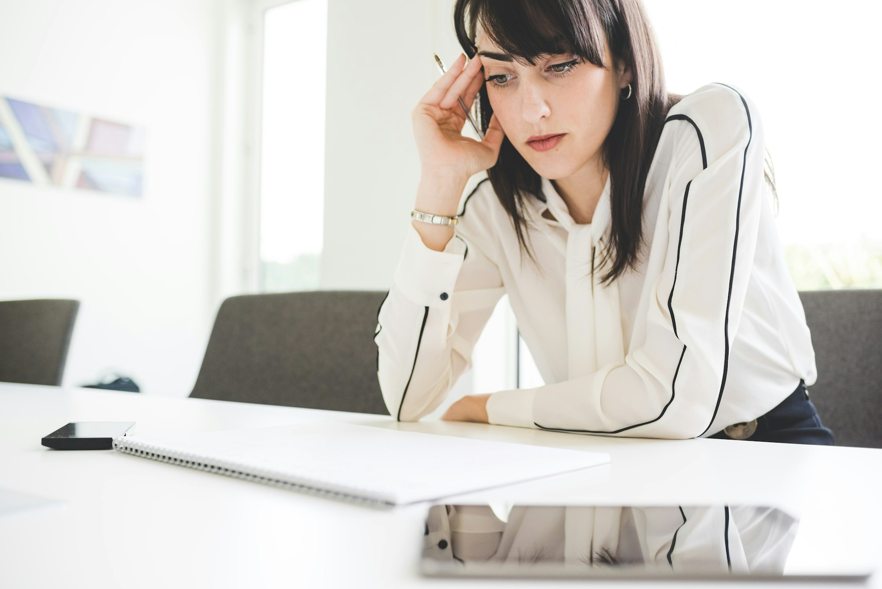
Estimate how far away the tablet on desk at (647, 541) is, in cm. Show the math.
Edge pixels: (423, 541), (870, 544)
Real size parallel to the image plane: about 22.1 cm
Apparent size = sqrt((870 - 423)^2 + (544 - 541)^2) = 447 px
Focal length: about 680 px
Distance = focal length * real size / apparent size = 680 * 22.1 / 447 = 33.6 cm
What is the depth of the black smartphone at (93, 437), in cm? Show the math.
Edge pixels: (41, 442), (133, 422)
Real size parallel to the image plane: about 8.9 cm
Apparent size = sqrt((133 - 41)^2 + (442 - 422)^2) = 94 px
Distance = focal length * real size / apparent size = 680 * 8.9 / 94 = 64.4 cm
